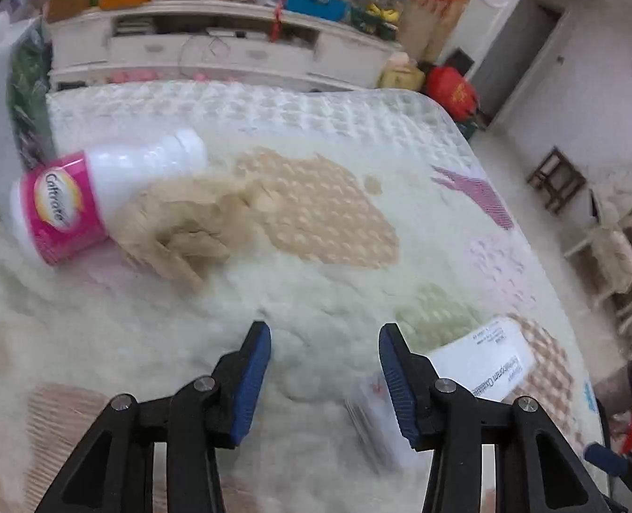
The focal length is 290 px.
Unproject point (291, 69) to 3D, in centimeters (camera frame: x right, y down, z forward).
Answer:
(-13.6, -97.4, 127.7)

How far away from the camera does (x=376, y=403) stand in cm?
11.6

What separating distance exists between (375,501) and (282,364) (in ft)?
0.26

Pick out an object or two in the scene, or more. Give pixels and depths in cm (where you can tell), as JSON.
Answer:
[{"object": "pink-and-white Caltrate bottle", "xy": [75, 204]}, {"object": "crumpled tan paper", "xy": [183, 233], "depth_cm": 11.7}, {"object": "box", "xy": [474, 369], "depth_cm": 12.3}]

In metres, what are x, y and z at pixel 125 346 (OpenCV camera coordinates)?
(-0.083, 0.039, 0.102)

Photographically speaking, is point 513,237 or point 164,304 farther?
point 513,237

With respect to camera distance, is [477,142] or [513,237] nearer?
[513,237]

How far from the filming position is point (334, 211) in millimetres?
192

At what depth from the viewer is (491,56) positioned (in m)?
2.56

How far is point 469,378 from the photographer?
0.391ft

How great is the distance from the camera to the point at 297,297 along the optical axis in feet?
0.47

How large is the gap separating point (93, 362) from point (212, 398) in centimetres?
7.1

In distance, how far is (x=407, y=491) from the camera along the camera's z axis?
0.320 ft

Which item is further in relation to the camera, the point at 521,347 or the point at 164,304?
the point at 521,347

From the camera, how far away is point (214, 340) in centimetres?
11.8

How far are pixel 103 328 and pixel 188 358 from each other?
0.04 metres

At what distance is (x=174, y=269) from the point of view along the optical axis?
0.12 m

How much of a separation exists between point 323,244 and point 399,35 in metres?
1.95
